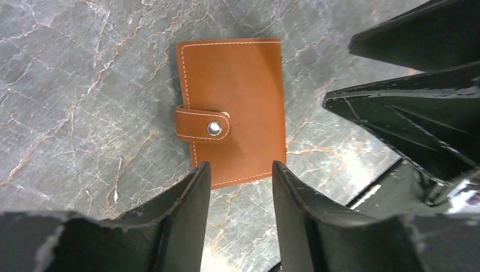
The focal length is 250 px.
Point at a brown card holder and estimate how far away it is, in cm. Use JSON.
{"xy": [230, 115], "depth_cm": 18.0}
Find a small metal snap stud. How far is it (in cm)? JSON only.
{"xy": [214, 127], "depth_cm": 16.5}
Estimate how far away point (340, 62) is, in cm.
21.8
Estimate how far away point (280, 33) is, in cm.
19.3
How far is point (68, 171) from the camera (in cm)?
16.3
